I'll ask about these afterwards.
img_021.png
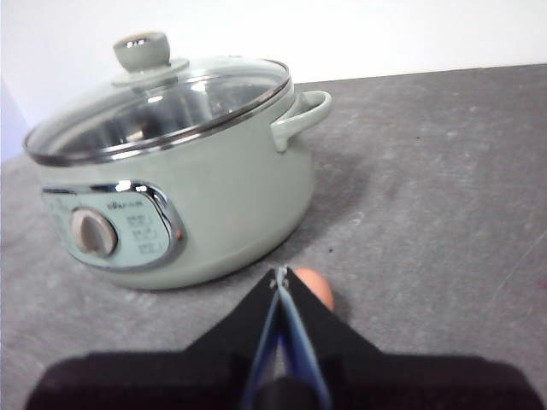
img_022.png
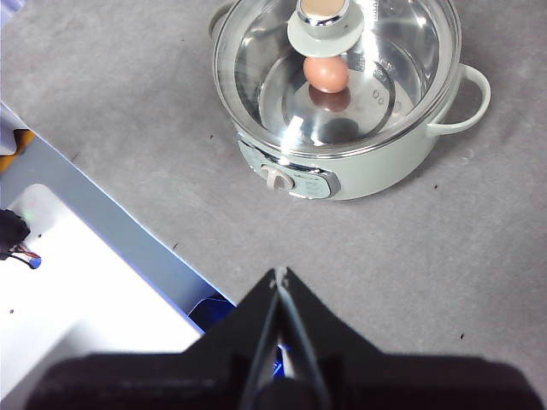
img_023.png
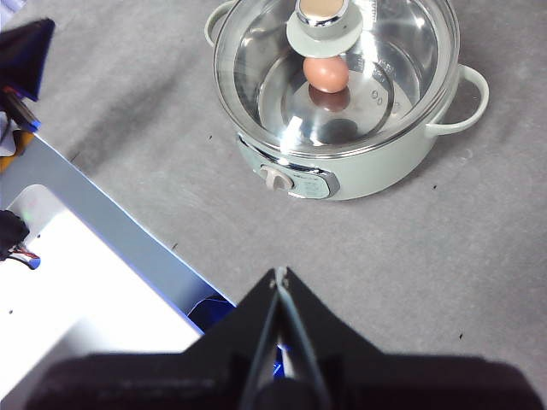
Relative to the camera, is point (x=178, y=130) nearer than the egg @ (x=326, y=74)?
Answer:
No.
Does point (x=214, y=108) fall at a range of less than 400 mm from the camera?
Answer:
No.
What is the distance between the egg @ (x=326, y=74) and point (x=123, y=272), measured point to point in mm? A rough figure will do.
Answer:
345
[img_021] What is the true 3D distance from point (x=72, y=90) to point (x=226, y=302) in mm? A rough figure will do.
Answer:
940
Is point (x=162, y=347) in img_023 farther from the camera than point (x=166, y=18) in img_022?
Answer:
No.
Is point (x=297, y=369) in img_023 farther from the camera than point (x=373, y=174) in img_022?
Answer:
No.
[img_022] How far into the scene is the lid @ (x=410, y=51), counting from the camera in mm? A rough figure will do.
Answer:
433
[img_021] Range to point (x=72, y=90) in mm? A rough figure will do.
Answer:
1016
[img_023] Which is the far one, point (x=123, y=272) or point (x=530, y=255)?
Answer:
point (x=123, y=272)
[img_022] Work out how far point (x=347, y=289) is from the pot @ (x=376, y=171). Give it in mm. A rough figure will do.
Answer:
144
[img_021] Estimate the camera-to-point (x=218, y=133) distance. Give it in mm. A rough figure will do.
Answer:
270
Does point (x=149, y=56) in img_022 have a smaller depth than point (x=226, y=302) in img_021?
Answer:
No.
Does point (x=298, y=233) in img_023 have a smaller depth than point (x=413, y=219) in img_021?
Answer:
No.
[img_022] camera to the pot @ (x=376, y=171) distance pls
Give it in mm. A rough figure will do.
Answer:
381
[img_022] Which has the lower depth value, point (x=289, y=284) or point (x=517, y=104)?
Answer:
point (x=289, y=284)
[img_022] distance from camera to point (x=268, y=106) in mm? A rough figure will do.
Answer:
483
